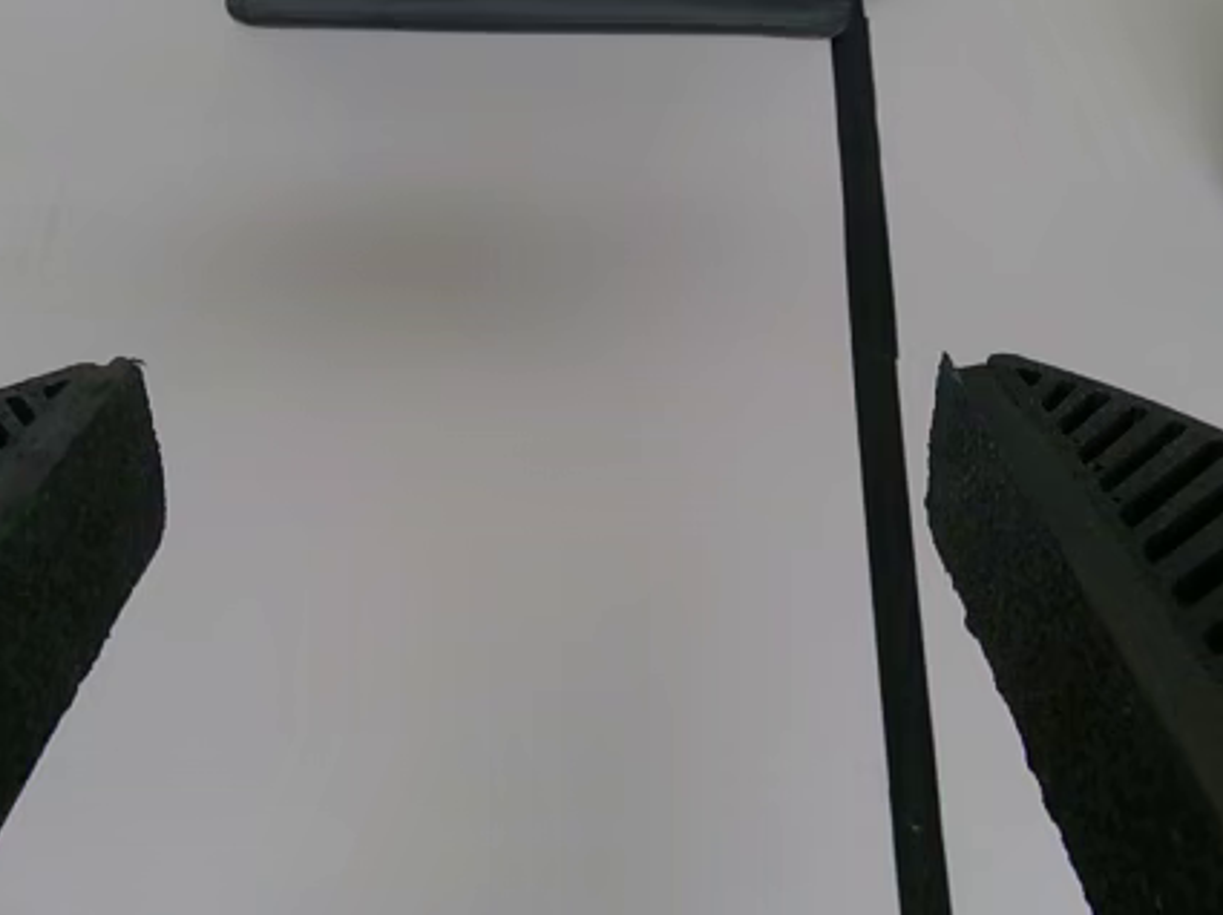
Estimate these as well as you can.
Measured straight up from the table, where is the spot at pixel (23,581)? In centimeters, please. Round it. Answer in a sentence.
It's 35 centimetres up.
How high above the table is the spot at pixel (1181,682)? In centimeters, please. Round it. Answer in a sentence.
It's 36 centimetres up.
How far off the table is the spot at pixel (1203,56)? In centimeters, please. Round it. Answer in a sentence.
It's 0 centimetres up.
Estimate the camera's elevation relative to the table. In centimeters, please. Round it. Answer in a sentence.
It's 44 centimetres up.
